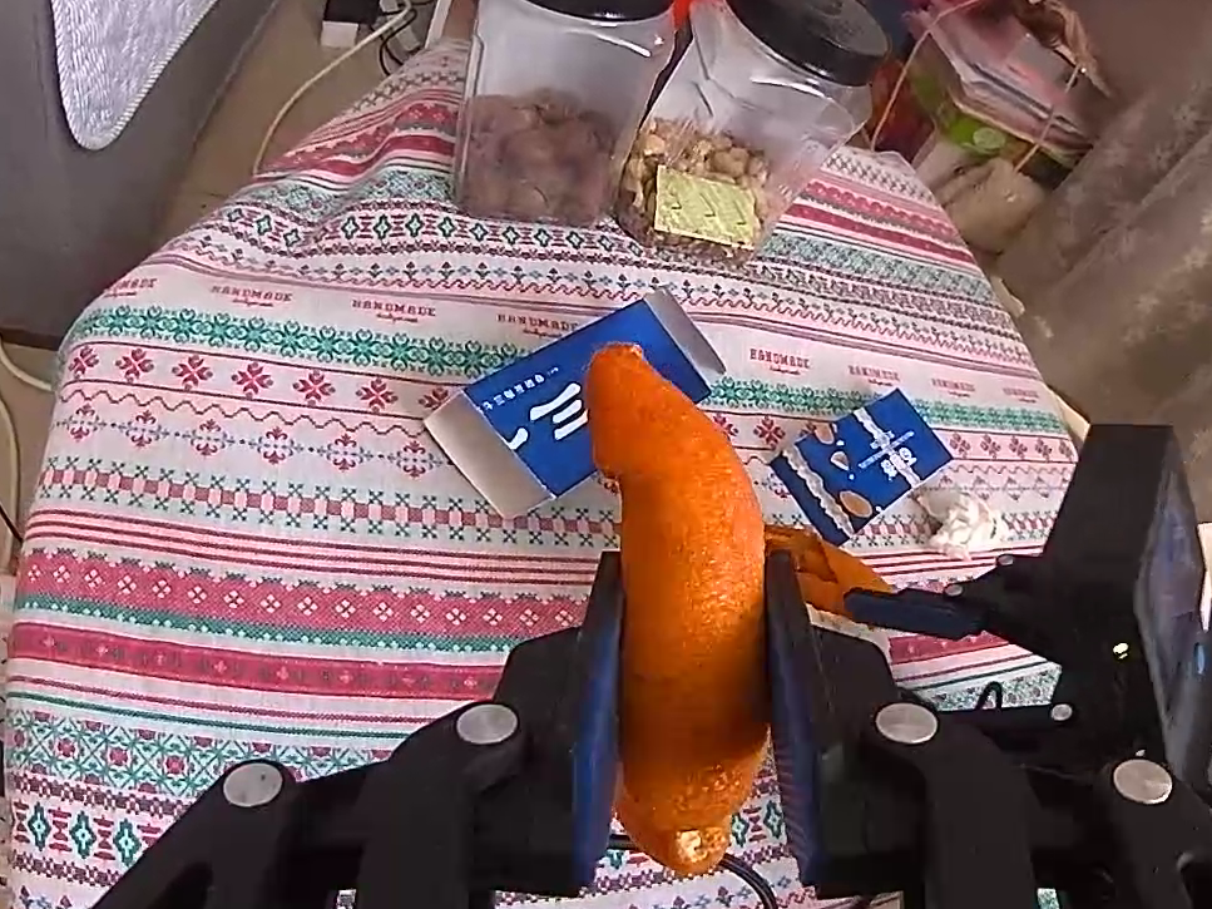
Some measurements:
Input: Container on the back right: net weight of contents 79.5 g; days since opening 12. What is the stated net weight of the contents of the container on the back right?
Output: 79.5 g
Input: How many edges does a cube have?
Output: Twelve edges
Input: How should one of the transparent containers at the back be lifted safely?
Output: Grip it firmly around the body rather than by the lid, and keep it upright.
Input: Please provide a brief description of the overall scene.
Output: A black gripper holds a long, curved orange object with a textured surface. Beyond it lie two blue boxes or packets and a crumpled white item, with two clear, black-lidded containers farther back. A second dark gripper is visible on the right, near another orange piece.
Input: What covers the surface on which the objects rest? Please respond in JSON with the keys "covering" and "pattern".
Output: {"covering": "cloth", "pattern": "striped bands with geometric and floral motifs"}
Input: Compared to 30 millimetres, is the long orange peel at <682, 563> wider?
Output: No
